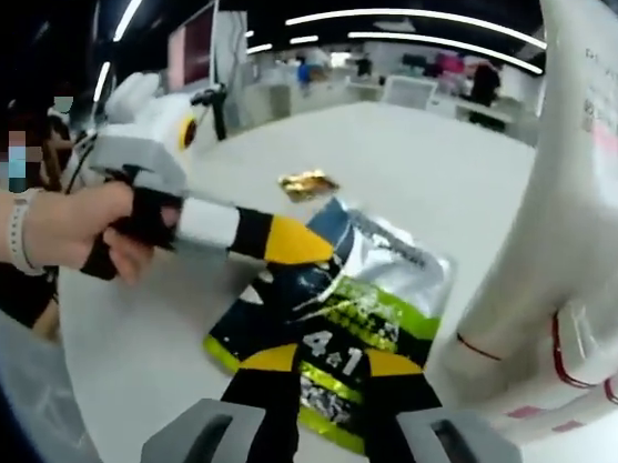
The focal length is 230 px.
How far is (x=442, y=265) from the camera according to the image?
165mm

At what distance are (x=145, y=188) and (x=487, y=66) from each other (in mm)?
4242

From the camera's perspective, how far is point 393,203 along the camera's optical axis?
0.795 feet

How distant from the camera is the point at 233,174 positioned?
0.332 metres

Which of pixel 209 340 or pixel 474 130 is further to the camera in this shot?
pixel 474 130

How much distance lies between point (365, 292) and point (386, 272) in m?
0.025

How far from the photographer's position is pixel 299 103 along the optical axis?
2692mm

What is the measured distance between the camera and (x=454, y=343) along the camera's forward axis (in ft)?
0.307

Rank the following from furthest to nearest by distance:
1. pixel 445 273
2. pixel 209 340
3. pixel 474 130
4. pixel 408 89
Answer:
pixel 408 89 > pixel 474 130 > pixel 445 273 > pixel 209 340

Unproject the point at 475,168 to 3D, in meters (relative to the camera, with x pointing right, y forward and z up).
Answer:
(0.288, 0.328, 0.116)

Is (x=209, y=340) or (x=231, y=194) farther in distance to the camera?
(x=231, y=194)

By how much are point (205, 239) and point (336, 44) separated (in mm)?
4521

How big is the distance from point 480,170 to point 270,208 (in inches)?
14.12

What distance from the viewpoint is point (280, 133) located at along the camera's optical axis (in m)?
0.500

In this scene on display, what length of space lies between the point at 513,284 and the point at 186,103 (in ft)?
0.687

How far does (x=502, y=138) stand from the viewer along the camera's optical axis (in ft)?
1.911

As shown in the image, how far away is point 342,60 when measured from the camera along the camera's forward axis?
3069 mm

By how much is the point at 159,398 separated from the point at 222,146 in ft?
1.577

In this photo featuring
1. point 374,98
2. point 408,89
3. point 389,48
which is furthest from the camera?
point 389,48

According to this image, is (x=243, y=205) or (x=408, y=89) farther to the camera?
(x=408, y=89)

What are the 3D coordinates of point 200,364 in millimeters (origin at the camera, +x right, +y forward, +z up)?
(-69, 118, -80)

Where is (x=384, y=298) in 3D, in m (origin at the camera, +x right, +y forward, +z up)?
(0.049, 0.145, -0.044)

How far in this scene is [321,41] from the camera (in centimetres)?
322.5
